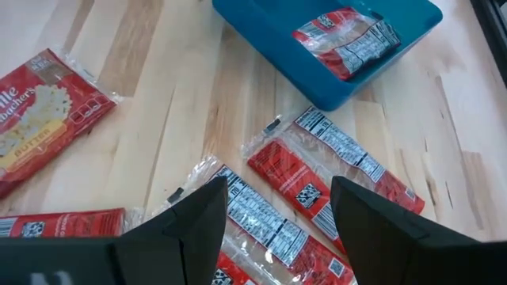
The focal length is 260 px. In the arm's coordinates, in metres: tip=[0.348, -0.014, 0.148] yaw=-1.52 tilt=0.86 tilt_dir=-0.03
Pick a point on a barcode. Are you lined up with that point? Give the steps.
Barcode: pixel (322, 220)
Where the gripper would land, going straight down: (252, 236)
Error right in the image ≈ 0.066 m
Error up in the image ≈ 0.016 m
Image right, in the arm's axes = (cos(yaw), sin(yaw)) = (cos(-1.52), sin(-1.52)) = (0.051, -0.999)
Image up, in the arm's axes = (-sin(yaw), cos(yaw)) = (0.999, 0.051)
Move = error right * image right + error up * image up = 0.066 * (0.051, -0.999) + 0.016 * (0.999, 0.051) = (0.019, -0.065) m
Goal = tip + move = (0.348, -0.014) + (0.019, -0.065) = (0.367, -0.079) m
Distance to move = sqrt(0.019^2 + (-0.065)^2) = 0.068 m
Lined up (within 0.02 m)? 0.068 >= 0.02, so no
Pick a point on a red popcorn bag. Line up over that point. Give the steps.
Red popcorn bag: pixel (347, 39)
Where the gripper would land, going straight down: (252, 236)
Error right in the image ≈ 0.118 m
Error up in the image ≈ 0.239 m
Image right, in the arm's axes = (cos(yaw), sin(yaw)) = (cos(-1.52), sin(-1.52)) = (0.051, -0.999)
Image up, in the arm's axes = (-sin(yaw), cos(yaw)) = (0.999, 0.051)
Move = error right * image right + error up * image up = 0.118 * (0.051, -0.999) + 0.239 * (0.999, 0.051) = (0.245, -0.106) m
Goal = tip + move = (0.348, -0.014) + (0.245, -0.106) = (0.593, -0.120) m
Distance to move = sqrt(0.245^2 + (-0.106)^2) = 0.267 m
Lined up already (within 0.02 m)? 0.267 >= 0.02, so no
